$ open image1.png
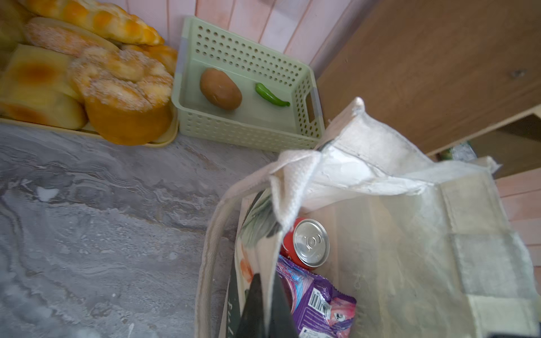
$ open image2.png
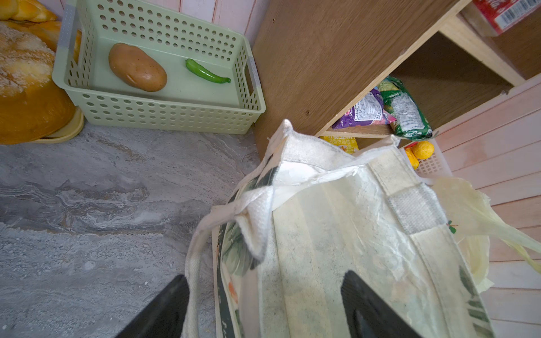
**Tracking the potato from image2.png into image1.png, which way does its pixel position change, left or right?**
right

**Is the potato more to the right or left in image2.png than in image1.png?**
left

